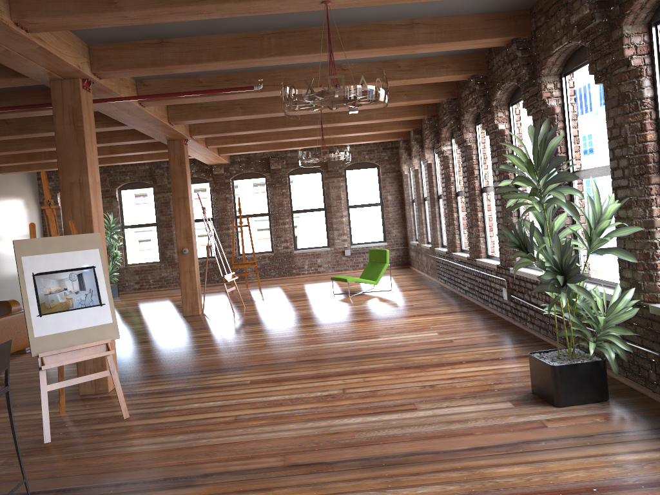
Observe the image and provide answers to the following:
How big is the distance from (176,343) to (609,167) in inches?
224

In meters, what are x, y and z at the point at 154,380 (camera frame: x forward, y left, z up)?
(5.88, 1.81, -1.64)

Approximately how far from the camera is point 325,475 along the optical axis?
3.38 metres

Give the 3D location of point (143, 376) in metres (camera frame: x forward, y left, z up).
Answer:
(6.08, 1.99, -1.66)

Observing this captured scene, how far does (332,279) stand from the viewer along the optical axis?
1094 centimetres

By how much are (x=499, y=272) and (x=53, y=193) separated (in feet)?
38.7

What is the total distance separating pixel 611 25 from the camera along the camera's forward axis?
13.8 feet

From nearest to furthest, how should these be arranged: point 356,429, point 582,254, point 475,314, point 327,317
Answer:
point 356,429, point 582,254, point 475,314, point 327,317

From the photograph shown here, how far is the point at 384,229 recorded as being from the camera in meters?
15.0

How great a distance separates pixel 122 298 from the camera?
13.7 meters

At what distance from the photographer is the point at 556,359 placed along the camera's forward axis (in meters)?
4.38

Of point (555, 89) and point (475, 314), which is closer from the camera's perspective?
point (555, 89)

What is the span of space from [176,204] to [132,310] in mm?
2750

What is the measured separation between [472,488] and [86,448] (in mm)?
2779

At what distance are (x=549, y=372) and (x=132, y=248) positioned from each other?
12.7 m

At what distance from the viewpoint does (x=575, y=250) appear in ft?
18.2

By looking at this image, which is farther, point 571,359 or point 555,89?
point 555,89

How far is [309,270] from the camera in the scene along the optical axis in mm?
14865

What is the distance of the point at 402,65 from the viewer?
709 centimetres

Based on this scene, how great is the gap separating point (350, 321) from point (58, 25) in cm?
534

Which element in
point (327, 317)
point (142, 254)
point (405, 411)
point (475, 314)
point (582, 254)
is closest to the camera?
point (405, 411)

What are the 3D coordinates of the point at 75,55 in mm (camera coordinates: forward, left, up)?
(5190, 2317, 1503)

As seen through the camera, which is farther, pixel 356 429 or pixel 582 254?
pixel 582 254
